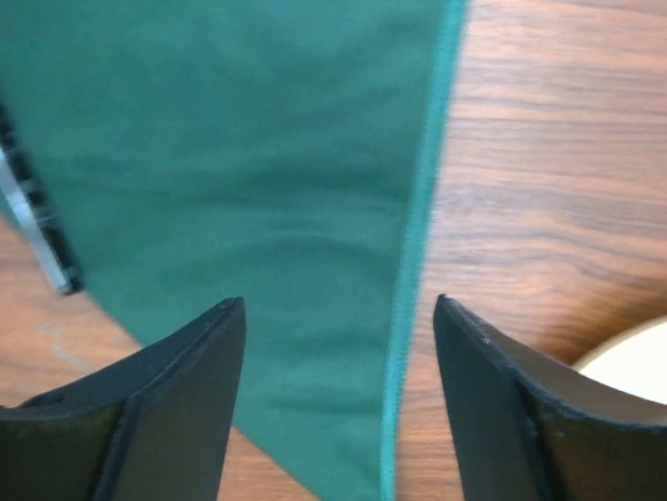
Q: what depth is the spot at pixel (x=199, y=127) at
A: About 228 millimetres.
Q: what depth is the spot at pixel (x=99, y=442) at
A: About 63 millimetres.
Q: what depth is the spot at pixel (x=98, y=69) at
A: About 220 millimetres.
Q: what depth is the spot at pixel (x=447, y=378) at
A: About 133 millimetres.
